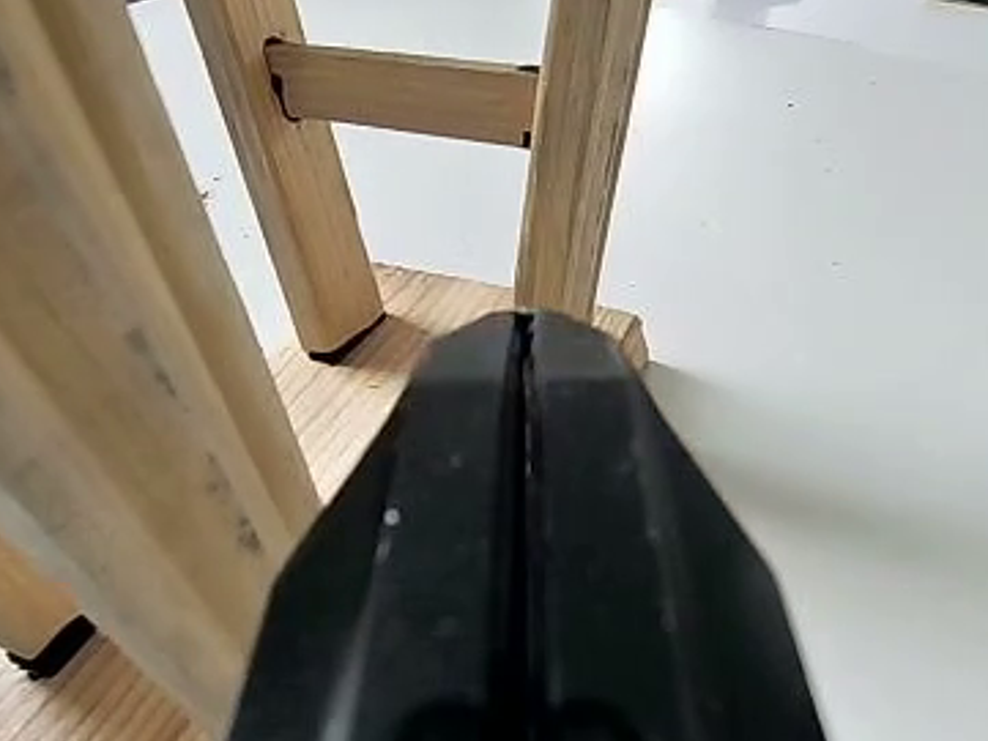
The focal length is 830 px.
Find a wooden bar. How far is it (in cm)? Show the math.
Pixel: (414, 94)
Endpoints: (395, 131), (403, 55)
Apparent size = √((403 − 395)² + (131 − 55)²) = 76 px
Physical size ≈ 2.2 cm
Distance = focal length × physical size ÷ apparent size = 830 × 2.2 ÷ 76 = 24.0 cm
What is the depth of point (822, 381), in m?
0.318
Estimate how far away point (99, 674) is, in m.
0.226
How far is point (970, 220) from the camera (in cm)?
39.3
